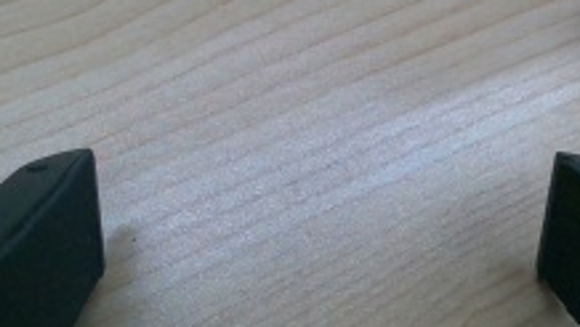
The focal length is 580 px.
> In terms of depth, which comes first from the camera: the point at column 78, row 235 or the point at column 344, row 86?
the point at column 78, row 235
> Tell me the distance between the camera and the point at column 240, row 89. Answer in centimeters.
12.3 centimetres
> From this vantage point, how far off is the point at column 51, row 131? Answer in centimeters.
11.5 centimetres
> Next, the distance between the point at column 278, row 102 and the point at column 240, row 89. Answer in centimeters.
0.9 centimetres
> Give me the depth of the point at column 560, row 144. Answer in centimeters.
12.0 centimetres
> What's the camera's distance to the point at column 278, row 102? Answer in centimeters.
12.1 centimetres
